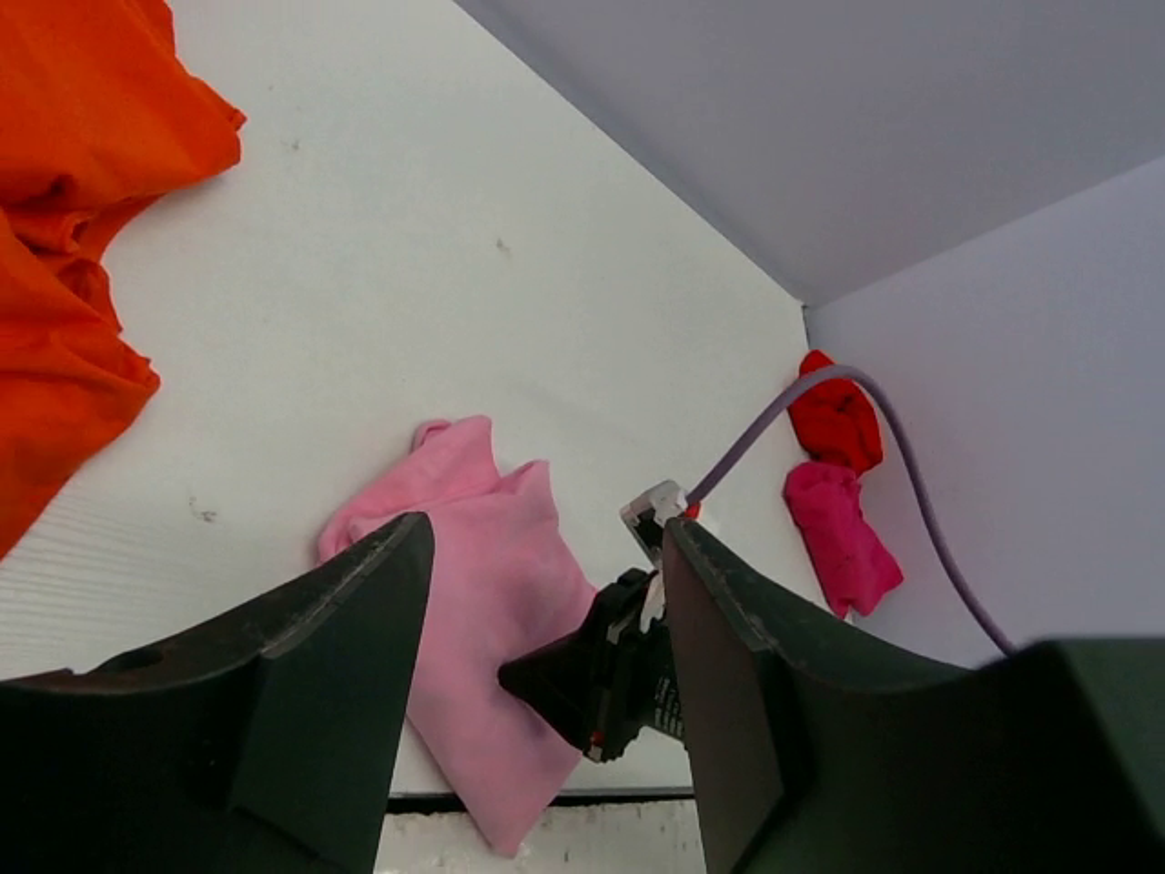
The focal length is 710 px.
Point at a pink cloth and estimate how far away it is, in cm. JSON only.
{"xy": [856, 569], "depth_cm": 87.5}
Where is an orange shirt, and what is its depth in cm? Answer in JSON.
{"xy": [106, 126], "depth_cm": 34.9}
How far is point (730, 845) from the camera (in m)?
0.094
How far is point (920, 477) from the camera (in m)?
0.971
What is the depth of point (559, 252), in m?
0.692
